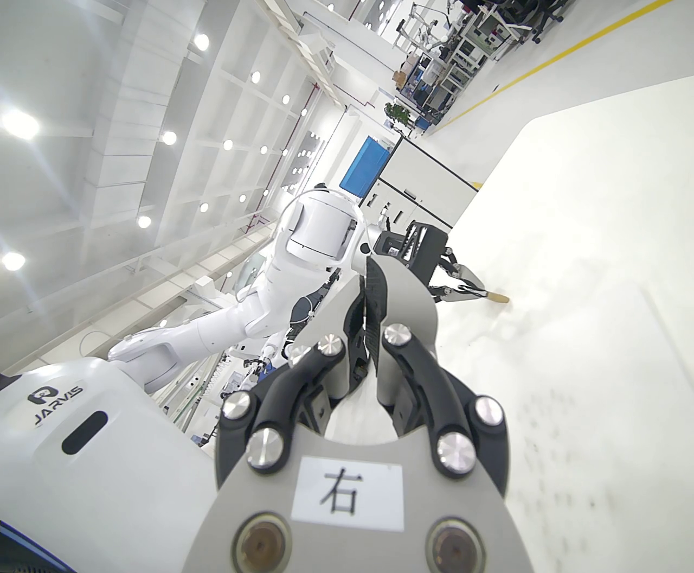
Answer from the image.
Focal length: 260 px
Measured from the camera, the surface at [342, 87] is 6.27 m away.
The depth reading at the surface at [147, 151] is 3.38 m.
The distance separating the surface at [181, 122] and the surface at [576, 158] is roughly 4.94 m.
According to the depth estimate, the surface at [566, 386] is 0.22 m from the camera.
